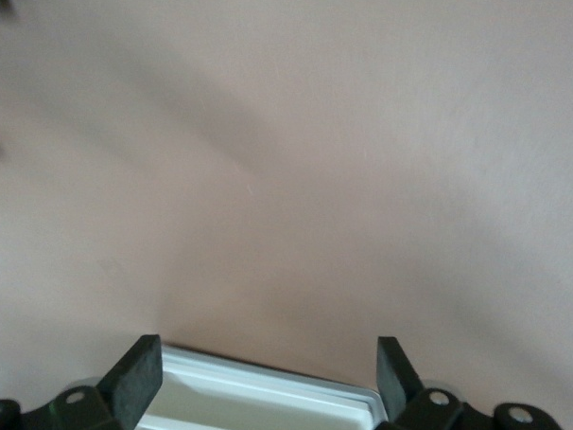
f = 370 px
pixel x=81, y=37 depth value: 0.298 metres.
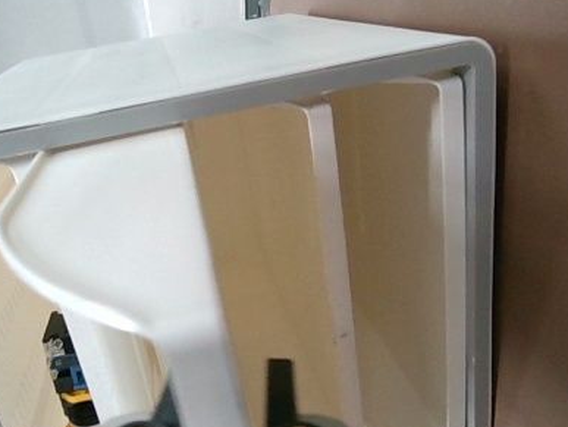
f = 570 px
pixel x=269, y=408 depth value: 0.135 metres.
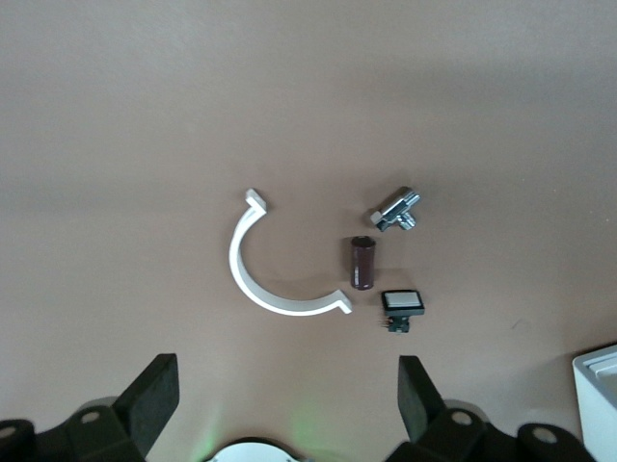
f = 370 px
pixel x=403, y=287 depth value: 0.491 metres.
